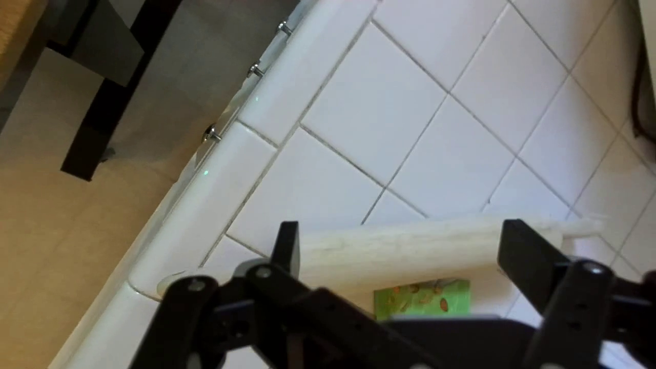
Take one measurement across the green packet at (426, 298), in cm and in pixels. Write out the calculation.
True span ≈ 10.5 cm
Opposite edges: (373, 302), (470, 296)
Apparent span = √((470 - 373)² + (302 - 296)²) = 97 px
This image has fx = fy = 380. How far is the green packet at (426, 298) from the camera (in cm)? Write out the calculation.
Distance from the camera = focal length · true span / apparent span = 380 · 10.5 / 97 = 41.1 cm
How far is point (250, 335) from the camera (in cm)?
11.6
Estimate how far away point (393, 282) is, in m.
0.314
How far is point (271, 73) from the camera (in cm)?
30.8
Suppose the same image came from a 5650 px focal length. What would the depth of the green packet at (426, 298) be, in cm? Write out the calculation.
Distance from the camera = focal length · true span / apparent span = 5650 · 10.5 / 97 = 611.6 cm
